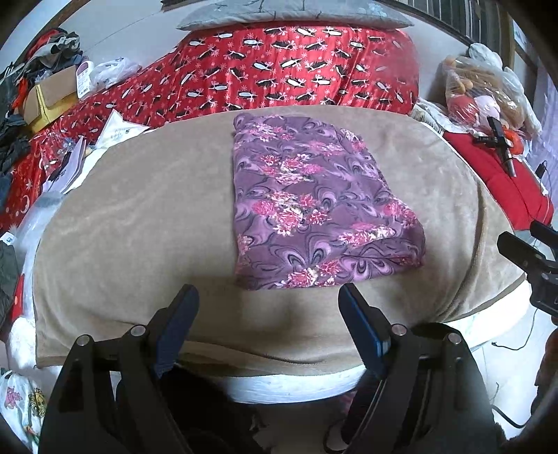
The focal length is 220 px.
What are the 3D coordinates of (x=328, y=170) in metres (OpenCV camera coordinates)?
(0.074, -0.072, 0.254)

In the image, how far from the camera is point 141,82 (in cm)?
47.8

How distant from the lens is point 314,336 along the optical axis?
184 mm

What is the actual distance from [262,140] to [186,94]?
425 mm

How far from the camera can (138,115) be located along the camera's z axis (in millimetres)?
545

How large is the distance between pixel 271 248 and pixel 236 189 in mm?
86

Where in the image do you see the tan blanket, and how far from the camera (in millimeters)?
(140, 227), 257 millimeters

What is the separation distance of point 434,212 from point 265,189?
0.26 meters

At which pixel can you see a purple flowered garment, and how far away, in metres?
(314, 203), 0.216 metres

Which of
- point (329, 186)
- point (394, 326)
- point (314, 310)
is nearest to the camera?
point (394, 326)

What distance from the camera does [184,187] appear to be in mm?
303

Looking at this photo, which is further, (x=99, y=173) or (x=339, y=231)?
(x=99, y=173)

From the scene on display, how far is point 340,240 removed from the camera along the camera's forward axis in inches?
7.34

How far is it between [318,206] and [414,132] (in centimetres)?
42.4

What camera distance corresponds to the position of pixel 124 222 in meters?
0.26

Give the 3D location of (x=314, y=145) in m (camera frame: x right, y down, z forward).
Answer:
(0.068, -0.123, 0.299)

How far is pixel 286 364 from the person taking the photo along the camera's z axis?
0.17 metres

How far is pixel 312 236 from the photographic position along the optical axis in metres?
0.20

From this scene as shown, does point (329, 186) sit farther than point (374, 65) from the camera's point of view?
No
